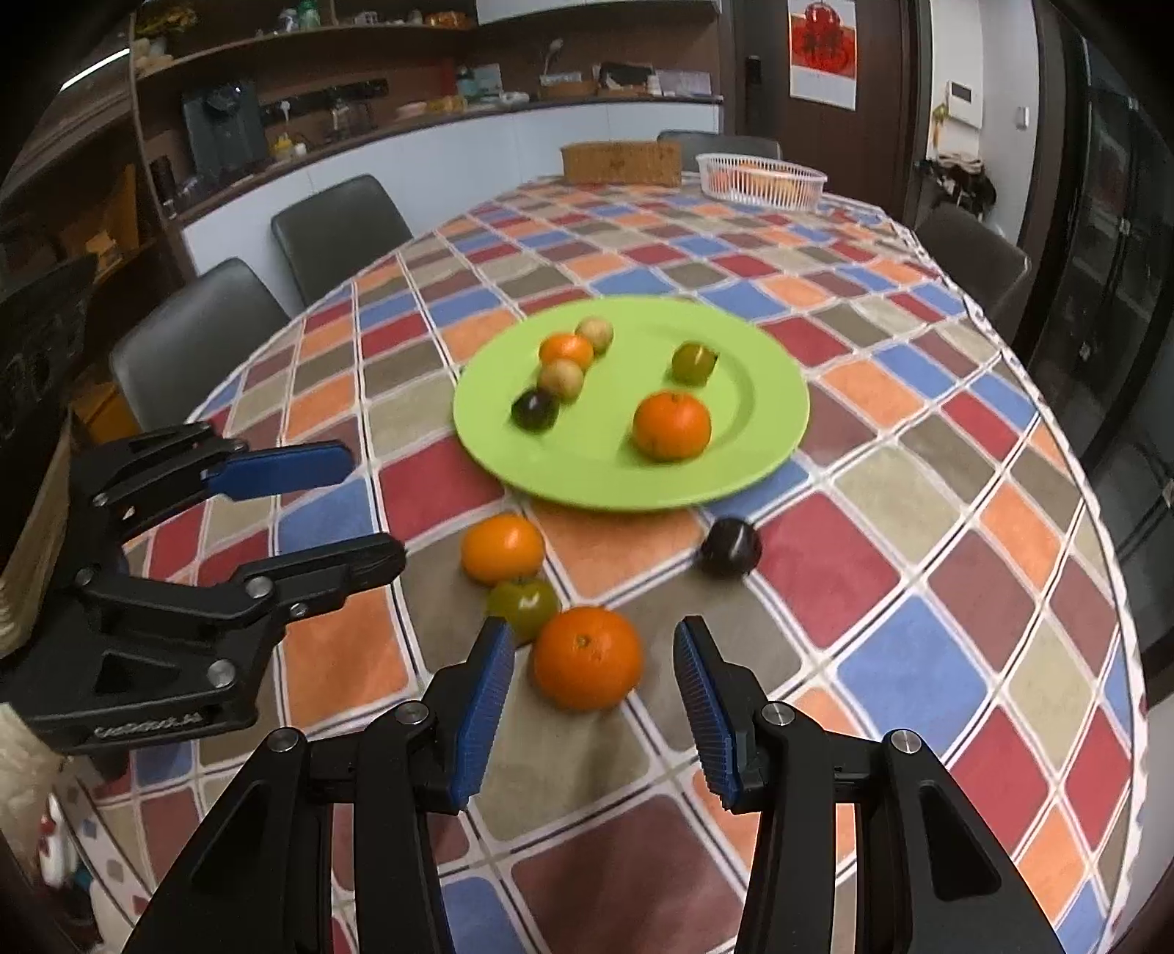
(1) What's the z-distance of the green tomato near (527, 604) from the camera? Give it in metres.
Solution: 0.171 m
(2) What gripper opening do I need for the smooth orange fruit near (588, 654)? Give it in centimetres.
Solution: 3.9 cm
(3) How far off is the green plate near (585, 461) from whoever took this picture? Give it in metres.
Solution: 0.234 m
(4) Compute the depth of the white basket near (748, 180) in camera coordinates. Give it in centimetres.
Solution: 63.5 cm
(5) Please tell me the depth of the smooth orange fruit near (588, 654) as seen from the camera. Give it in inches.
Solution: 5.7 in
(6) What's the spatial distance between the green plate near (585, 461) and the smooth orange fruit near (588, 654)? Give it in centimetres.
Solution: 11.4 cm
